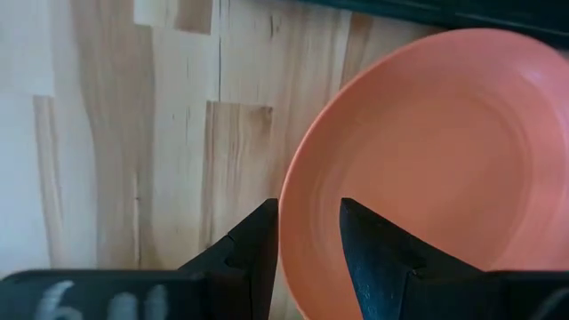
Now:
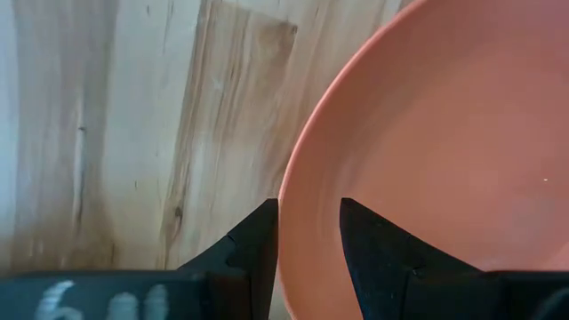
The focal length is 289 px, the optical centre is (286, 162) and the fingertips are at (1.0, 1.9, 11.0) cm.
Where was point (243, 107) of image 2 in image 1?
[243, 168]
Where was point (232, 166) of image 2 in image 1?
[242, 211]
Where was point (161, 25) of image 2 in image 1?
[183, 125]
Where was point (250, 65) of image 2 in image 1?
[244, 138]
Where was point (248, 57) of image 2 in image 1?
[242, 133]
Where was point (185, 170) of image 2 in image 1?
[209, 218]
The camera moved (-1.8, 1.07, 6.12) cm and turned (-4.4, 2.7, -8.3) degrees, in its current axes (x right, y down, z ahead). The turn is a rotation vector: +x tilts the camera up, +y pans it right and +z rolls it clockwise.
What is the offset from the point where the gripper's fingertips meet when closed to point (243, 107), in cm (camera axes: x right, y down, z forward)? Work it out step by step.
In image 1: (243, 168)
Lens distortion: small
Without the rotation = (243, 168) rotated by (4.4, -2.7, 8.3) degrees = (230, 138)
Parallax in y = 138 - 107 = 31 px
Pixels from centre = 138 - 162 = -24 px
Depth = (focal length * move down - pixels from centre * move ahead) / parallax = (289 * 1.07 - (-24) * 6.12) / 31 = (309.23 - (-146.88)) / 31 = 456.11 / 31 = 14.7 cm
Right of the camera = (x - centre x) * depth / focal length = (243 - 286) * 14.7 / 289 = -2.2 cm
Down from the camera = (y - centre y) * depth / focal length = (107 - 162) * 14.7 / 289 = -2.8 cm
Offset = (right, down, depth) - fingertips = (-2.2, -2.8, 14.7) - (1.0, 1.9, 11.0) = (-3.2, -4.7, 3.7) cm
If I closed now, would that point be between the fingertips? no
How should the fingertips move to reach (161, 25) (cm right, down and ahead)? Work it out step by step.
In image 1: (183, 125)
Lens distortion: small
Without the rotation = (183, 125) rotated by (4.4, -2.7, 8.3) degrees = (174, 85)
Parallax in y = 85 - 25 = 60 px
Pixels from centre = 85 - 162 = -77 px
Depth = (focal length * move down - pixels from centre * move ahead) / parallax = (289 * 1.07 - (-77) * 6.12) / 60 = (309.23 - (-471.24)) / 60 = 780.47 / 60 = 13.0 cm
Right of the camera = (x - centre x) * depth / focal length = (161 - 286) * 13.0 / 289 = -5.6 cm
Down from the camera = (y - centre y) * depth / focal length = (25 - 162) * 13.0 / 289 = -6.2 cm
Offset = (right, down, depth) - fingertips = (-5.6, -6.2, 13.0) - (1.0, 1.9, 11.0) = (-6.6, -8.1, 2.0) cm
If I closed now, would that point be between the fingertips? no
